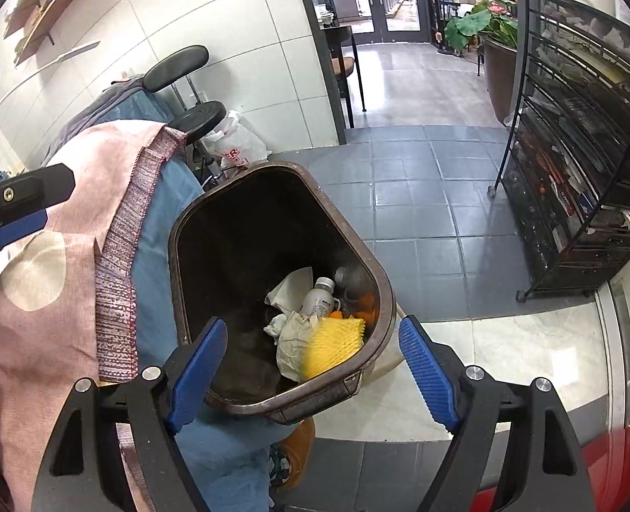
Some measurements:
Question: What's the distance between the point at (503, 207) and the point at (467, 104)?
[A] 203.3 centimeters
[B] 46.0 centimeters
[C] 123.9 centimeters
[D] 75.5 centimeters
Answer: [C] 123.9 centimeters

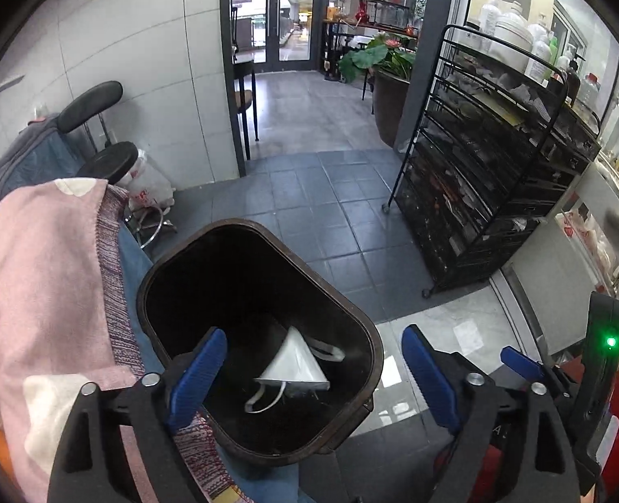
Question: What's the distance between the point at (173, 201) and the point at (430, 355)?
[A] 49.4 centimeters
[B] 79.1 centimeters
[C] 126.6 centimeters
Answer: [C] 126.6 centimeters

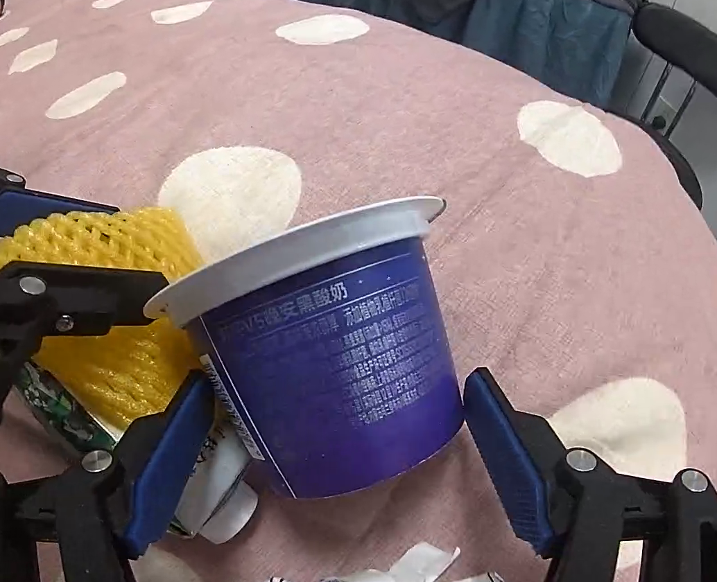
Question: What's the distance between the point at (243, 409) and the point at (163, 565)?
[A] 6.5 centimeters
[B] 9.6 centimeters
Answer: [B] 9.6 centimeters

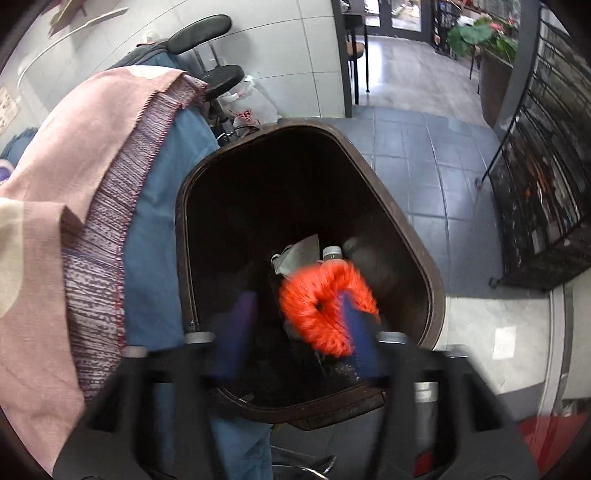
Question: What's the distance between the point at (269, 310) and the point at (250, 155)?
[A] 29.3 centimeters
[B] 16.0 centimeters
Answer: [A] 29.3 centimeters

